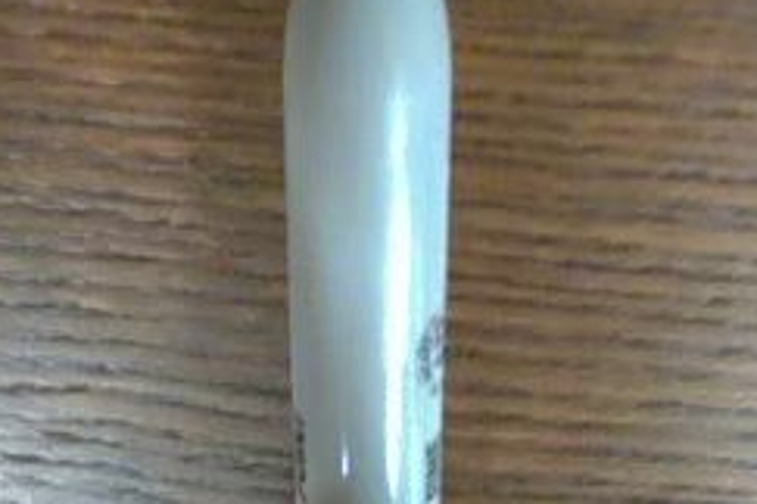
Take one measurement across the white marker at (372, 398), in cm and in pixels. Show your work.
True span ≈ 1.1 cm
Opposite edges: (294, 398), (440, 398)
Span in pixels = 440 - 294 = 146 px
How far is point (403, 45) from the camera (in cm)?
6.3
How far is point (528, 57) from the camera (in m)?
0.069
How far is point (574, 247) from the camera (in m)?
0.076
